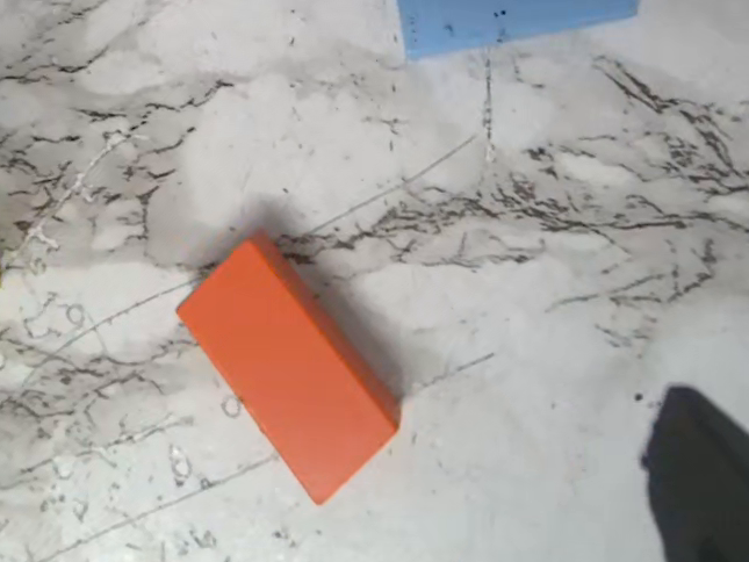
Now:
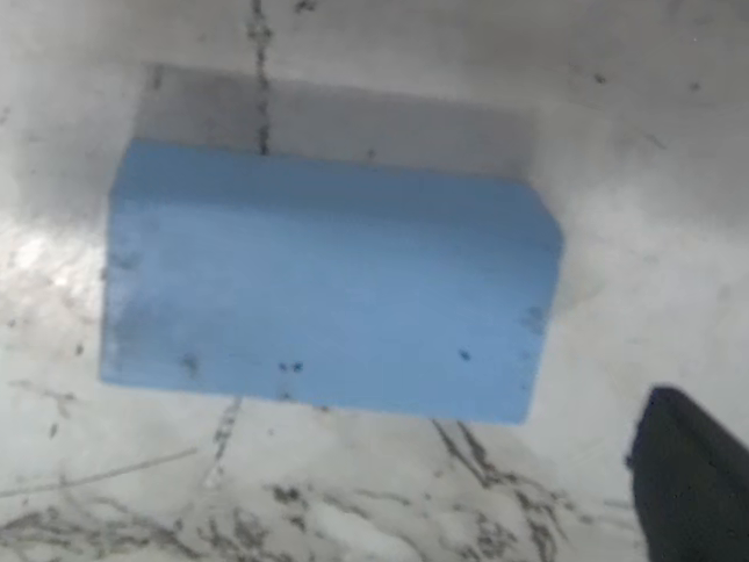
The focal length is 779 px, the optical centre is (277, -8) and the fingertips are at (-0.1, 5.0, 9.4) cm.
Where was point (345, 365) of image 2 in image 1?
[526, 1]
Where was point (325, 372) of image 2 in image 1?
[518, 10]
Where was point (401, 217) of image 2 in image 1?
out of view
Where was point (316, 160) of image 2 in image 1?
out of view
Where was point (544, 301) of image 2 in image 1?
out of view
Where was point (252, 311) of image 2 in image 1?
out of view
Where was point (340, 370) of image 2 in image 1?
[525, 6]
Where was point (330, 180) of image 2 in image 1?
out of view
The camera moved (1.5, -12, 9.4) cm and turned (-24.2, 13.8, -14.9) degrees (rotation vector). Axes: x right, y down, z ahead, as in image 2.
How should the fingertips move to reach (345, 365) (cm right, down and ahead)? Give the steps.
In image 1: (526, 1)
Lens distortion: small
With the camera's turn undone = (526, 1) rotated by (24.2, -13.8, 14.9) degrees = (374, -293)
Shift in y = -293 - 365 = -658 px
Pixels from centre = -293 - (-8) = -285 px
Depth = (focal length · move down - pixels from centre · move ahead) / shift = (779 · (-12) - (-285) · 9.4) / (-658) = (-9348 - (-2679)) / (-658) = -6669 / (-658) = 10.1 cm
Right of the camera ≈ 0.9 cm
Down from the camera ≈ 4.5 cm
Offset = (right, down, depth) - fingertips = (0.9, 4.5, 10.1) - (-0.1, 5.0, 9.4) = (1.0, -0.5, 0.7) cm
Between the fingers? maybe
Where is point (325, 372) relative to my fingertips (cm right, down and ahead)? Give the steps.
In image 1: (518, 10)
Lens distortion: small
With the camera's turn undone = (518, 10) rotated by (24.2, -13.8, 14.9) degrees = (363, -286)
Shift in y = -286 - 372 = -658 px
Pixels from centre = -286 - (-8) = -278 px
Depth = (focal length · move down - pixels from centre · move ahead) / shift = (779 · (-12) - (-278) · 9.4) / (-658) = (-9348 - (-2613.2)) / (-658) = -6734.8 / (-658) = 10.2 cm
Right of the camera ≈ 0.6 cm
Down from the camera ≈ 4.7 cm
Offset = (right, down, depth) - fingertips = (0.6, 4.7, 10.2) - (-0.1, 5.0, 9.4) = (0.7, -0.3, 0.8) cm
Between the fingers? maybe
